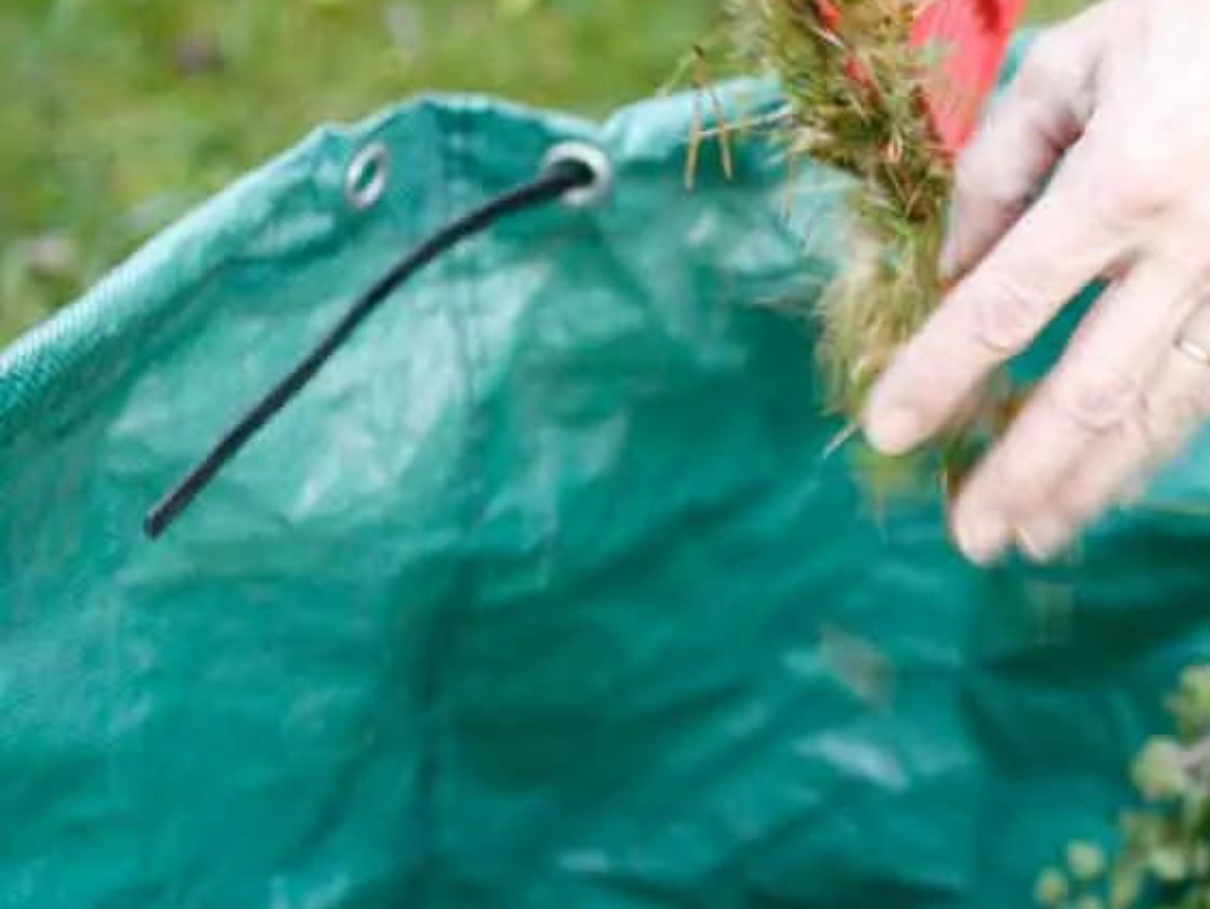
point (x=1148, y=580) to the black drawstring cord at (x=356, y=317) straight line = 0.28 m
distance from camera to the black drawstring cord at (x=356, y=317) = 1.06 m
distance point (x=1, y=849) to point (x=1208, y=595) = 0.38 m
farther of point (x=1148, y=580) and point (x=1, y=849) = Point (x=1148, y=580)
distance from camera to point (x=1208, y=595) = 1.22 m
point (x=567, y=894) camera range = 1.30 m
